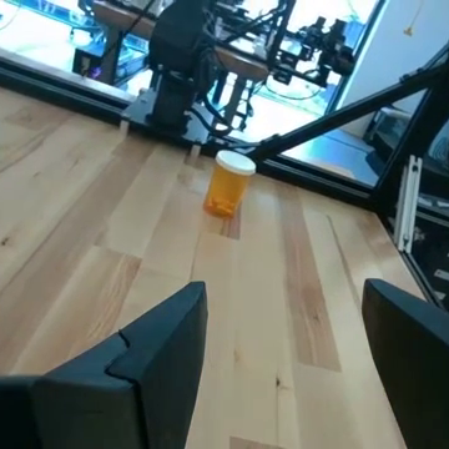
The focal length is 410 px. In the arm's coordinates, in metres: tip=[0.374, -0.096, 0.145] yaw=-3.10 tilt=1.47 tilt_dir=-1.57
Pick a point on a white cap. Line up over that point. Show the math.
White cap: pixel (231, 160)
Spot straight below the gripper: below the picture
Error right in the picture ≈ -0.006 m
Error up in the picture ≈ 0.342 m
Picture right, in the arm's axes = (cos(yaw), sin(yaw)) = (cos(-3.10), sin(-3.10)) = (-0.999, -0.042)
Picture up, in the arm's axes = (-sin(yaw), cos(yaw)) = (0.042, -0.999)
Move = error right × picture right + error up × picture up = -0.006 × (-0.999, -0.042) + 0.342 × (0.042, -0.999) = (0.020, -0.341) m
Goal = tip + move = (0.374, -0.096) + (0.020, -0.341) = (0.394, -0.437) m
Length of the move = √(0.020² + (-0.341)²) = 0.342 m
Lined up before moving (within 0.02 m)? 0.342 ≥ 0.02, so no
